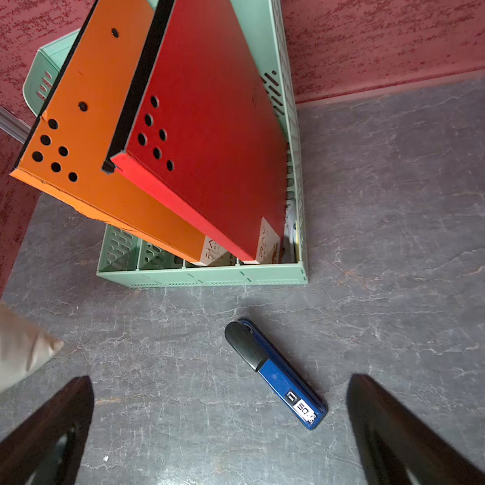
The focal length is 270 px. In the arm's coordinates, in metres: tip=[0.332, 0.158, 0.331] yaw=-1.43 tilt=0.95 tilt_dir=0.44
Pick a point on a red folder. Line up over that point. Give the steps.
Red folder: at (200, 147)
Where the gripper would land: (308, 378)
Gap right in the image ≈ -0.045 m
Gap up in the image ≈ 0.174 m
Image right, in the arm's axes = (cos(yaw), sin(yaw)) = (cos(-1.43), sin(-1.43)) = (0.140, -0.990)
Image up, in the arm's axes = (-sin(yaw), cos(yaw)) = (0.990, 0.140)
Move = gap right · image right + gap up · image up = -0.045 · (0.140, -0.990) + 0.174 · (0.990, 0.140) = (0.166, 0.069) m
Target = tip + move = (0.332, 0.158) + (0.166, 0.069) = (0.498, 0.227) m
Length of the move = √(0.166² + 0.069²) = 0.180 m
Lined up to begin with (within 0.02 m)? 0.180 ≥ 0.02, so no
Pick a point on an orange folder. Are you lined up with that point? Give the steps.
Orange folder: at (63, 154)
Where the gripper would land: (308, 378)
Gap right in the image ≈ -0.157 m
Gap up in the image ≈ 0.167 m
Image right, in the arm's axes = (cos(yaw), sin(yaw)) = (cos(-1.43), sin(-1.43)) = (0.140, -0.990)
Image up, in the arm's axes = (-sin(yaw), cos(yaw)) = (0.990, 0.140)
Move = gap right · image right + gap up · image up = -0.157 · (0.140, -0.990) + 0.167 · (0.990, 0.140) = (0.143, 0.179) m
Target = tip + move = (0.332, 0.158) + (0.143, 0.179) = (0.475, 0.337) m
Length of the move = √(0.143² + 0.179²) = 0.229 m
Lined up (within 0.02 m)? 0.229 ≥ 0.02, so no
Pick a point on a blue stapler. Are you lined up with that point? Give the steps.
Blue stapler: at (246, 337)
Where the gripper would land: (308, 378)
Gap right in the image ≈ -0.066 m
Gap up in the image ≈ 0.044 m
Image right, in the arm's axes = (cos(yaw), sin(yaw)) = (cos(-1.43), sin(-1.43)) = (0.140, -0.990)
Image up, in the arm's axes = (-sin(yaw), cos(yaw)) = (0.990, 0.140)
Move = gap right · image right + gap up · image up = -0.066 · (0.140, -0.990) + 0.044 · (0.990, 0.140) = (0.034, 0.072) m
Target = tip + move = (0.332, 0.158) + (0.034, 0.072) = (0.366, 0.230) m
Length of the move = √(0.034² + 0.072²) = 0.080 m
Lined up (within 0.02 m)? 0.080 ≥ 0.02, so no
